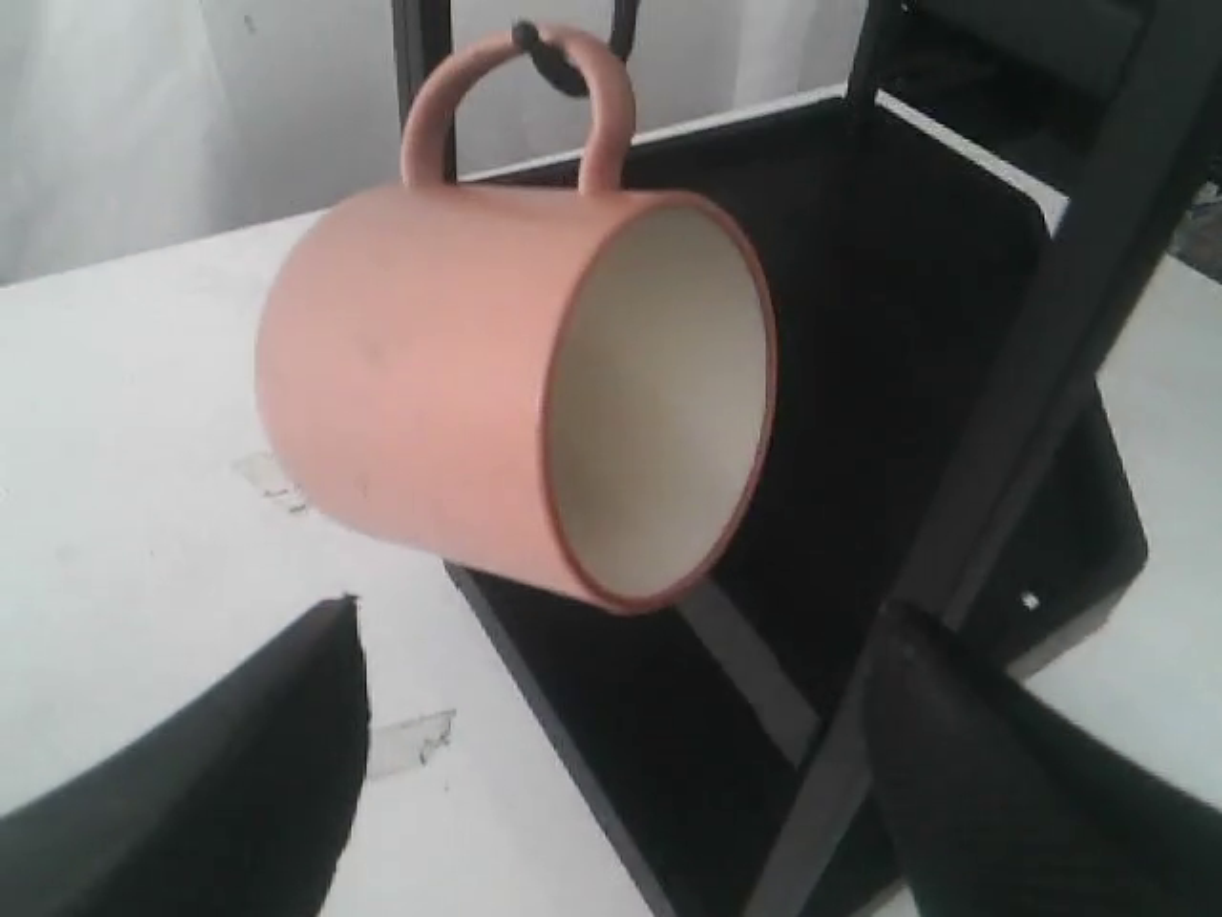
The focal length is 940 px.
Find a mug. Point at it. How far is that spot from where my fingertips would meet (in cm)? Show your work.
Where the fingertips would meet: at (620, 667), depth ≈ 12.0 cm
Mug: at (520, 381), depth ≈ 16.2 cm
Forward = object depth − fingertip depth = 16.2 − 12.0 = 4.2 cm
Right of the fingertips ≈ -1.7 cm
Down from the fingertips ≈ -3.8 cm
Distance = √(forward² + right² + down²) = √(4.2² + (-1.7)² + (-3.8)²) = 5.9 cm
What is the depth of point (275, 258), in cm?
61.3
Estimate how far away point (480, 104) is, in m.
0.753
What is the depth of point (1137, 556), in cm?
24.9
